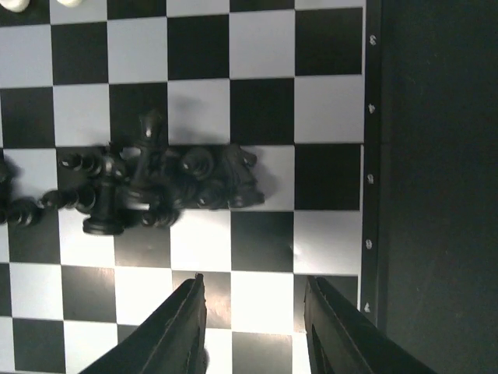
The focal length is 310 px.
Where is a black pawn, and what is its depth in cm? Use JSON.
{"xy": [89, 164], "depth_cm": 15.0}
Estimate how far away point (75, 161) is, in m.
0.139
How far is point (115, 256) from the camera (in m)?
0.161
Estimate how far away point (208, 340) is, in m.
0.159
